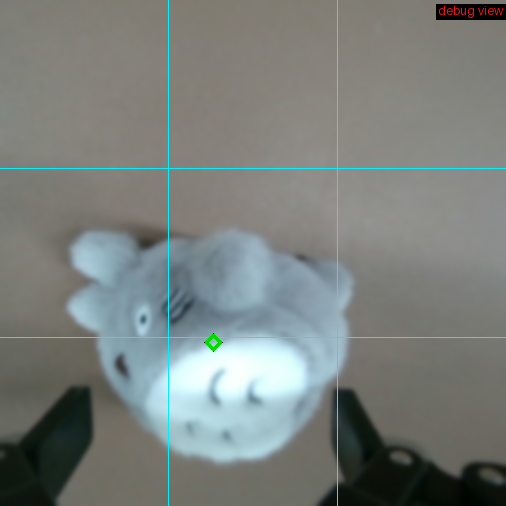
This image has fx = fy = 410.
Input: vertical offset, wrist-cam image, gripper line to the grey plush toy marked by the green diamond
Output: 1.6 in up
